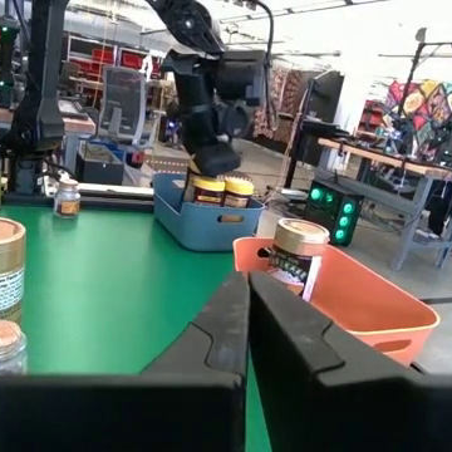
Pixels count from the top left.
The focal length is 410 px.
Do you know how far the fingertips are from the orange bin located at (362, 301)? No need to be exact. Use a full sentence. Answer: The orange bin located at (362, 301) lies roughly 40 cm from the fingertips.
